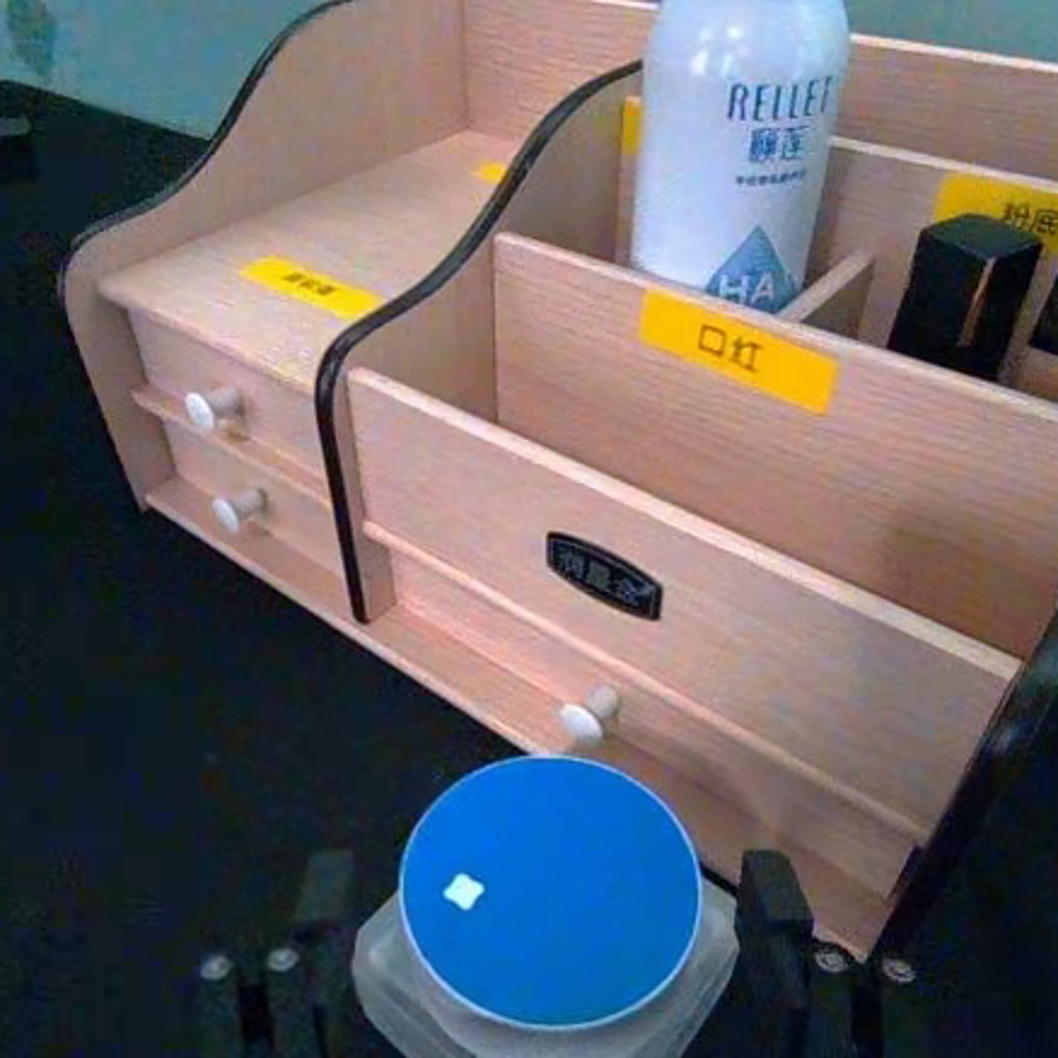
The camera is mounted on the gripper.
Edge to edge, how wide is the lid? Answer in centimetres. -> ~5.2 cm
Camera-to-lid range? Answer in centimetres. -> ~16.5 cm
